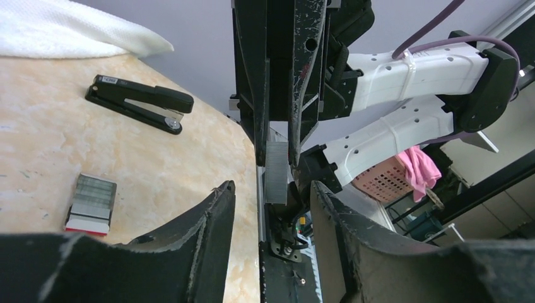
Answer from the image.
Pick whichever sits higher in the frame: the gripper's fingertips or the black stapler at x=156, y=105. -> the black stapler at x=156, y=105
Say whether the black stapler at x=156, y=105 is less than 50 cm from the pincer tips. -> yes
